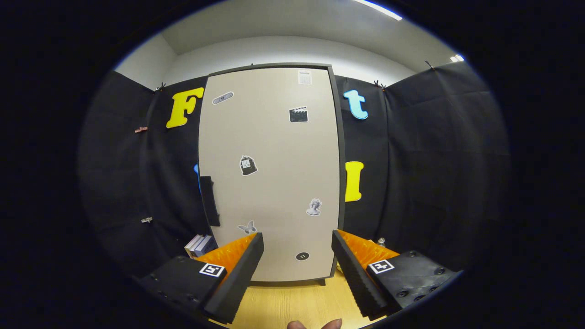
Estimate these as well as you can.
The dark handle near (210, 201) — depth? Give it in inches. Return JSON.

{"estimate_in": 11.5}

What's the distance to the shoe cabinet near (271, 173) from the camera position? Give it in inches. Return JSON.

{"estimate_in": 12.2}

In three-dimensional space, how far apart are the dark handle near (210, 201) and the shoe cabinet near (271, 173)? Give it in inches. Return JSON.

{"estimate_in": 6.4}

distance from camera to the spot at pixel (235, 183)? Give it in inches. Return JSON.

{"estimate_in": 12.0}

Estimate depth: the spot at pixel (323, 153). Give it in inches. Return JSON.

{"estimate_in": 12.3}

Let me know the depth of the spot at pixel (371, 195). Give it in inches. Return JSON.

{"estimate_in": 36.1}

